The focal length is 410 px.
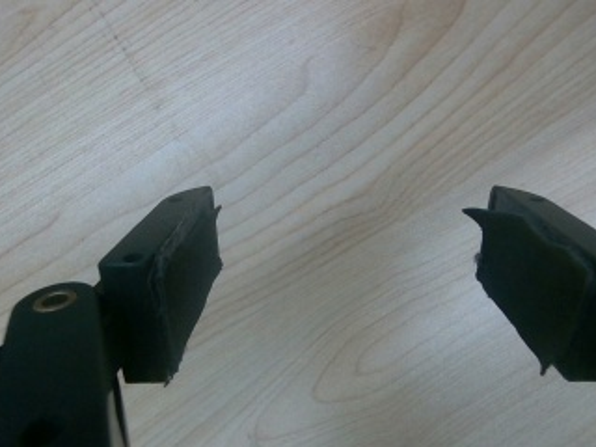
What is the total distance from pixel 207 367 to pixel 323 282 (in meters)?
0.06

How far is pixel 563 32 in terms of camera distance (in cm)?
17.5

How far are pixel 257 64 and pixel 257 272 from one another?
3.77 inches

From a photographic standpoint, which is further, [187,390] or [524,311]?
[187,390]

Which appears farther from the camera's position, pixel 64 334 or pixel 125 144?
pixel 125 144

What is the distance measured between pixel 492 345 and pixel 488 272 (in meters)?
0.08

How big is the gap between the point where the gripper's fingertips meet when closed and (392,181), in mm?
77

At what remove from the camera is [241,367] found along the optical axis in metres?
0.18

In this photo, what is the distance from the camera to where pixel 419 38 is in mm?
181

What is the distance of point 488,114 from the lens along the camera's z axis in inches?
6.90

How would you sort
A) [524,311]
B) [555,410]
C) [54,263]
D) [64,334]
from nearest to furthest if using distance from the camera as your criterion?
[64,334], [524,311], [555,410], [54,263]

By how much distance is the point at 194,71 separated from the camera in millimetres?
191

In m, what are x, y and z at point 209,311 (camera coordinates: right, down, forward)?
(-0.038, 0.039, 0.180)

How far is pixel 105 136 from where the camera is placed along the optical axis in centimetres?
19.2

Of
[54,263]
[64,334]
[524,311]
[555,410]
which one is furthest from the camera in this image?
[54,263]

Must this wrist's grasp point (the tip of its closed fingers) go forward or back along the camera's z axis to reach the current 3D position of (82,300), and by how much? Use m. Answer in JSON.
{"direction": "back", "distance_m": 0.033}

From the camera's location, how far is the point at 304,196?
18.0 cm

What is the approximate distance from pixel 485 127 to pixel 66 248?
19.7 centimetres

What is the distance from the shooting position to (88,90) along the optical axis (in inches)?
7.68

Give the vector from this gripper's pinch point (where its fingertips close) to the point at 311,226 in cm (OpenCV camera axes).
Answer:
(-0.5, 0.6, 7.1)

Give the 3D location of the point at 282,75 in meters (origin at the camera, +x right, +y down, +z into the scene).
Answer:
(-0.007, -0.068, 0.186)

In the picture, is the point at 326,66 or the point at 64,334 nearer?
the point at 64,334

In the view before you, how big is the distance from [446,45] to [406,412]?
163mm

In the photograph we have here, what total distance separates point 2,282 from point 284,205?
13.3 centimetres

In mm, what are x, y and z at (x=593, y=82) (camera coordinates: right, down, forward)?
(132, -63, 172)

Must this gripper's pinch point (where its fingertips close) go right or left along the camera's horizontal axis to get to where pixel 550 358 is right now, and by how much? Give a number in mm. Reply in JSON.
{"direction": "right", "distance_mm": 41}

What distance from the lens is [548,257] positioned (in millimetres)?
79
